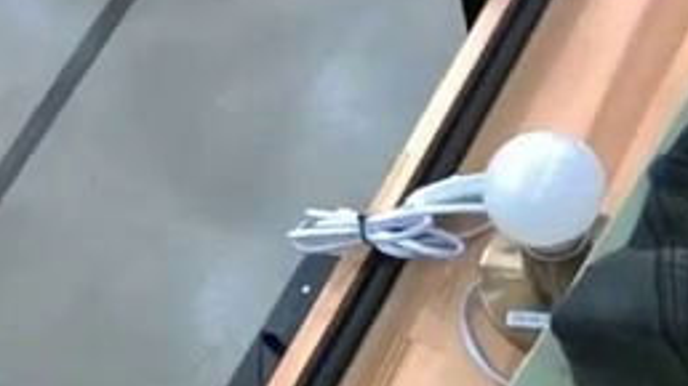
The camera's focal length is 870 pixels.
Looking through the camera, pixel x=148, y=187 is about 1.74 metres away.
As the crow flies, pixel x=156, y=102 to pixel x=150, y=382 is 0.64 metres.
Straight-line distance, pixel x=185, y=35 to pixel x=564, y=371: 1.68 metres.
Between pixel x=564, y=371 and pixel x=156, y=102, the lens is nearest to pixel x=564, y=371.
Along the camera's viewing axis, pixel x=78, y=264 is 1.70 metres out.
